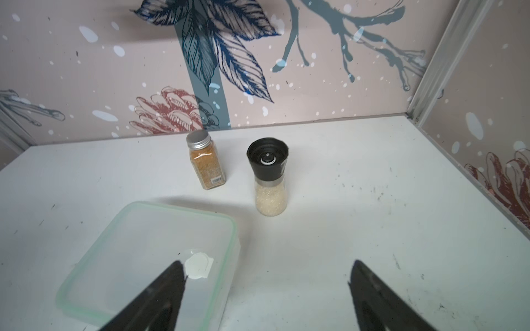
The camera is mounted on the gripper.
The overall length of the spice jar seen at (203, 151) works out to 119 millimeters.
